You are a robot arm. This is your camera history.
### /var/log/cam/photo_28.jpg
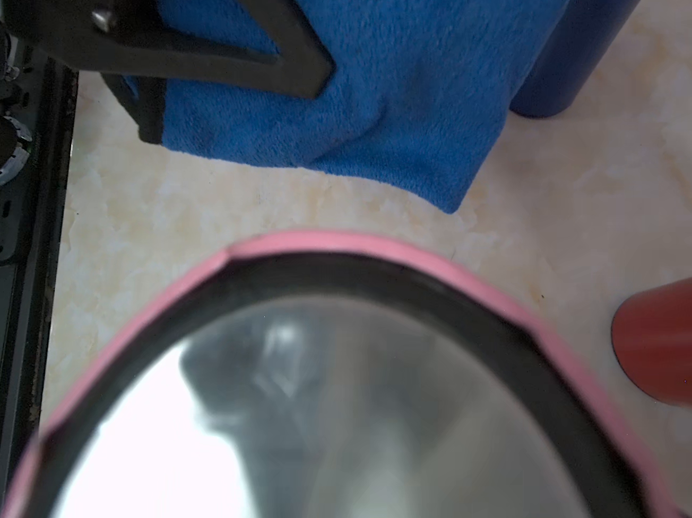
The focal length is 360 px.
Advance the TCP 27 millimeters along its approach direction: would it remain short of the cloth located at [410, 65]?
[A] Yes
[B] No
[A]
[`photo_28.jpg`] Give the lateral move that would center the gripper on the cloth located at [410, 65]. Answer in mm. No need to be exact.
right: 17 millimeters
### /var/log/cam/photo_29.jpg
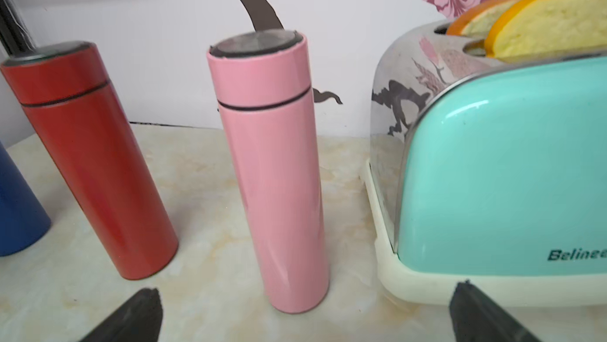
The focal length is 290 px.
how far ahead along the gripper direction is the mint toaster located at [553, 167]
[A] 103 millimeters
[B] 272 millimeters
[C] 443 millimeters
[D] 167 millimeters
[A]
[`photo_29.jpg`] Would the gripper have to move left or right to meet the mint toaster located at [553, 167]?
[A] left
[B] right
[B]
